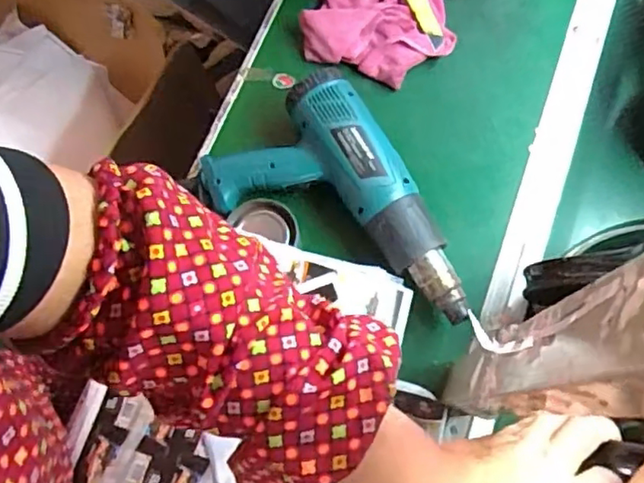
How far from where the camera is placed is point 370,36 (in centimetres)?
66.6

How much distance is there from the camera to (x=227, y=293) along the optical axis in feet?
1.00

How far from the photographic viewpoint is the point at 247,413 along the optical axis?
0.32 meters

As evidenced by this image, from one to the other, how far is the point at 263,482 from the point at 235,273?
0.12 metres

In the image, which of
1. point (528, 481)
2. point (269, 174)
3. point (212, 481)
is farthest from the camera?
point (269, 174)

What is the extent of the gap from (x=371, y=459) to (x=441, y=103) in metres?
0.44

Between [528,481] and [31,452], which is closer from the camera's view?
[31,452]

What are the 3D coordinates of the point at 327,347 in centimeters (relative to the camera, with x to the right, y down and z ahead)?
(0.3, 5.6, 33.1)

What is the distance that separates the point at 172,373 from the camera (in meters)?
0.32

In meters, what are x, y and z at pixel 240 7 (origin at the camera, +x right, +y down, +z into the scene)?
(-0.128, -0.370, 0.943)

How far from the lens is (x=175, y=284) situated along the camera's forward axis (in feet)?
0.97

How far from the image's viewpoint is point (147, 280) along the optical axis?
0.942 feet

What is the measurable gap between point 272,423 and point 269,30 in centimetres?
52.6

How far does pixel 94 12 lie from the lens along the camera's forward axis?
1.20 metres

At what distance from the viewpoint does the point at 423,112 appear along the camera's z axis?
26.79 inches

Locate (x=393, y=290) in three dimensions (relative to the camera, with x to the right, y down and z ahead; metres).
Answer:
(0.066, 0.045, 0.569)

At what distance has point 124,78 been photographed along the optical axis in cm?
129.8

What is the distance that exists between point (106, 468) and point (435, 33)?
0.56 meters

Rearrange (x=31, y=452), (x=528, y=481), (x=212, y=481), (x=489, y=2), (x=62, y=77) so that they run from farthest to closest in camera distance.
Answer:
(x=62, y=77) > (x=489, y=2) > (x=212, y=481) > (x=528, y=481) > (x=31, y=452)

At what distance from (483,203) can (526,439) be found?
1.104 feet

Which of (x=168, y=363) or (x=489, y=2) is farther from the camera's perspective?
(x=489, y=2)

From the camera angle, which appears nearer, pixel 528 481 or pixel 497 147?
pixel 528 481

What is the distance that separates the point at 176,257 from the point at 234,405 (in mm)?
85
